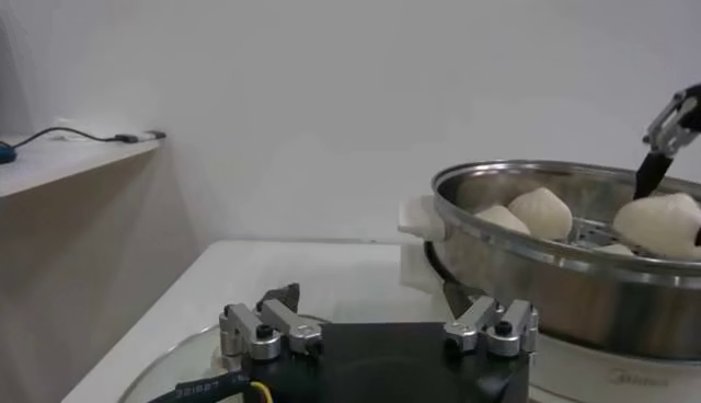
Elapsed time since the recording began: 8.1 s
(1) The spot at pixel column 102, row 321 to the pot at column 548, row 256, how far?
Solution: 979 millimetres
(2) I want to know how far the pot at column 548, row 256 is from the camera.
Solution: 248 millimetres
(3) How much distance separates the camera from the spot at pixel column 546, row 357?
Solution: 273 millimetres
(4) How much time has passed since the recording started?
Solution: 8.1 seconds have passed since the recording began.
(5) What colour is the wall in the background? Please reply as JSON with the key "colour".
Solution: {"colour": "white"}
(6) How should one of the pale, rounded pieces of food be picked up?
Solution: Gently, without squeezing it
(7) Is the spot at pixel column 377, row 151 or the spot at pixel column 102, row 321 the nearer one?
Solution: the spot at pixel column 377, row 151
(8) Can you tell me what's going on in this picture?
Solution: A robot's gripper faces a white surface with a metal steamer pot of white buns, while another gripper reaches in from the right to hold one of them.
